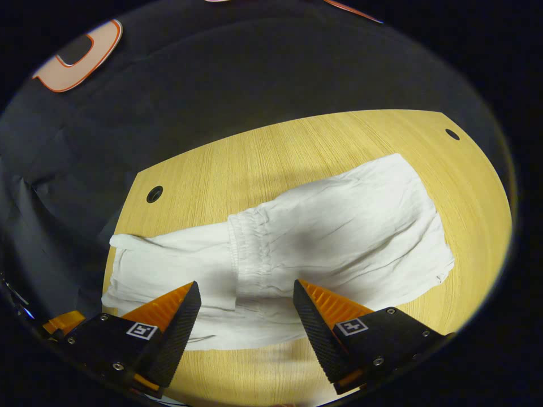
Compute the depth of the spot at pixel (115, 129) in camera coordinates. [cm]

28.9 centimetres

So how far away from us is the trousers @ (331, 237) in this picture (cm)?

21.1 centimetres

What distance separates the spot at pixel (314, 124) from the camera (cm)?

40.5 centimetres

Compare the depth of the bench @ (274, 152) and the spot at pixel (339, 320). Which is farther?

The bench @ (274, 152)

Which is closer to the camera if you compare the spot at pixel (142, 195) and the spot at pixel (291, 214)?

The spot at pixel (291, 214)

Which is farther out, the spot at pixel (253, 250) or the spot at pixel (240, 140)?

The spot at pixel (240, 140)

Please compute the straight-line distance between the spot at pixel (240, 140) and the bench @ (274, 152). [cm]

12.0 centimetres

